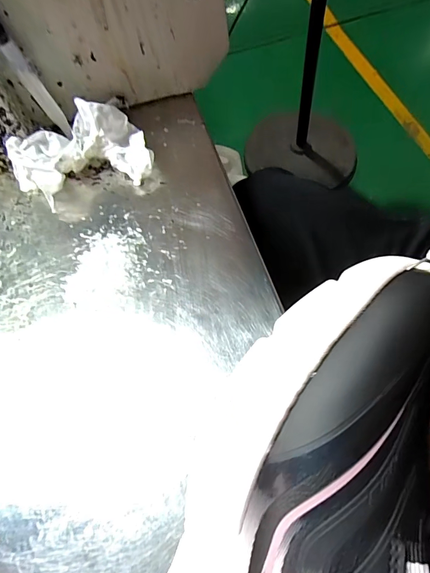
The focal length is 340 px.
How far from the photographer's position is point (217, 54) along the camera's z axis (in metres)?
0.353

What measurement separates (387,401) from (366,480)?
2.3 centimetres

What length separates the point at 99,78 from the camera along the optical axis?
0.351 m

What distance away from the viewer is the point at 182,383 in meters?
0.239

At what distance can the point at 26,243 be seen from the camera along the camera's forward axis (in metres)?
0.315

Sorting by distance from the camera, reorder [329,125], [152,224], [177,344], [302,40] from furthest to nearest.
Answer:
[302,40] > [329,125] > [152,224] > [177,344]

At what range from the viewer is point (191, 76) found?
0.367 metres

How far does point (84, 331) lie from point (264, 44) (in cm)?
186.8

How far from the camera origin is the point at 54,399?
0.833ft

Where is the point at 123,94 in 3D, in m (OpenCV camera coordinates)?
(-0.085, -0.182, 0.368)

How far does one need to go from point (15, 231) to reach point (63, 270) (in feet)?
0.200

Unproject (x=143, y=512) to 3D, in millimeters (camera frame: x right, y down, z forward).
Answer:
(-43, 140, 204)

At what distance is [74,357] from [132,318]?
0.051 m

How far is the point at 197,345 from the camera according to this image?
252mm

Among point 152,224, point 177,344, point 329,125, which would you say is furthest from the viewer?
point 329,125

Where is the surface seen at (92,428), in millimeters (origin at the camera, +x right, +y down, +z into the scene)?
(-82, 99, 239)

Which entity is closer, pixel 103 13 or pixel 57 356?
pixel 57 356

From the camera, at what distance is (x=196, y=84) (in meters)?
0.376

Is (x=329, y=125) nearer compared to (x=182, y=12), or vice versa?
(x=182, y=12)

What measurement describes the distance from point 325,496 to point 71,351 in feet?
0.749

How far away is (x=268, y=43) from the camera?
170.7 centimetres

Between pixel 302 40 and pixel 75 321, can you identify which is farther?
pixel 302 40

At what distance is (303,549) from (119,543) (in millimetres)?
159
